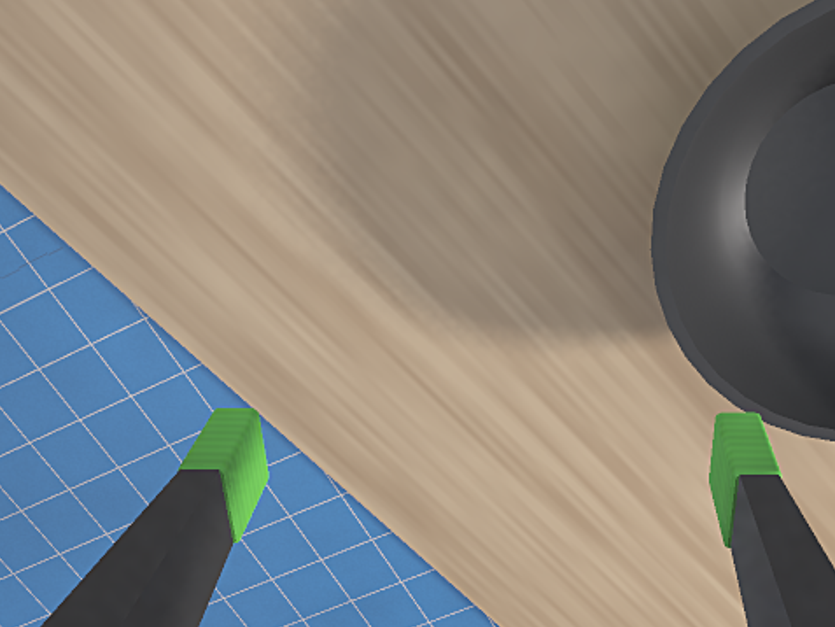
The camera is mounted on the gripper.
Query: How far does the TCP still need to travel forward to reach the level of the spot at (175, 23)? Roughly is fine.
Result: Still 9 centimeters.
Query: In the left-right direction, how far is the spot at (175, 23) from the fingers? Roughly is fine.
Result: That's 7 centimeters left.
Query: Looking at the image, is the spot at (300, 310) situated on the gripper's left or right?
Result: I'd say left.
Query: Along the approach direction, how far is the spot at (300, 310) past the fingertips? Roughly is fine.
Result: About 8 centimeters, forward only.
